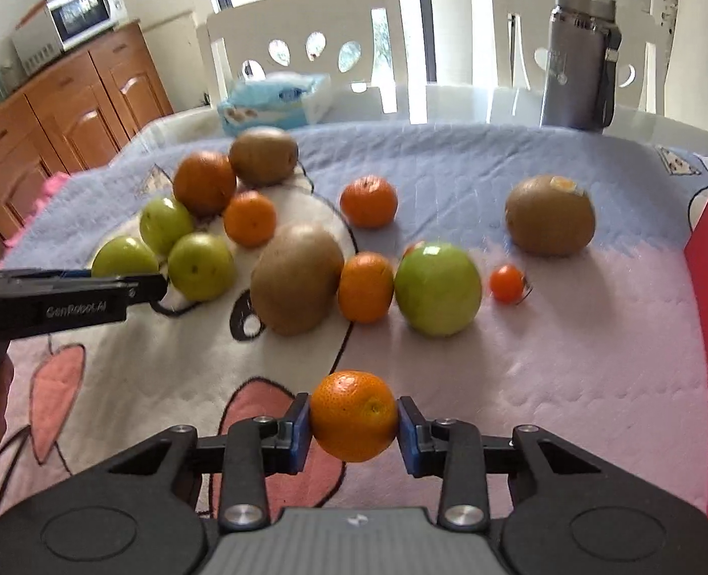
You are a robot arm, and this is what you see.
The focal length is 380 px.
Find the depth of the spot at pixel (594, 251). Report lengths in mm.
233 mm.

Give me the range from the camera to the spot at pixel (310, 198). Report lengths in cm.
30.9 cm.

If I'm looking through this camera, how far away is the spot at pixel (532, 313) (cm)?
20.9 cm.

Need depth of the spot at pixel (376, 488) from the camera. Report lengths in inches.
6.3 in.

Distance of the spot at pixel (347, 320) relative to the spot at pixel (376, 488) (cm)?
10.0 cm.

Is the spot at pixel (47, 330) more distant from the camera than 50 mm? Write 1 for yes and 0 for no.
1

